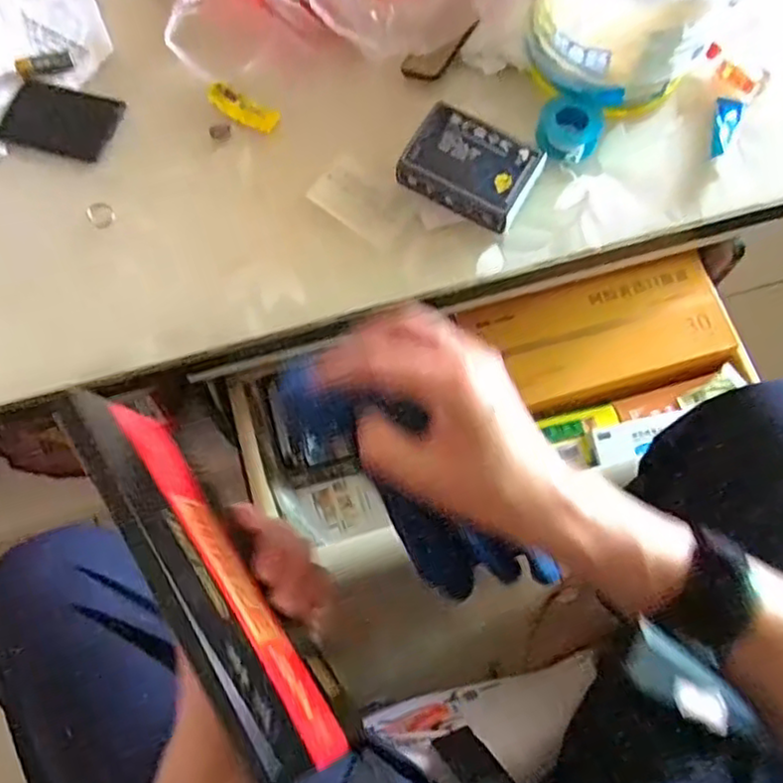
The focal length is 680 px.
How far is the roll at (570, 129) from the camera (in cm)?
56.8
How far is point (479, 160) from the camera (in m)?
0.536
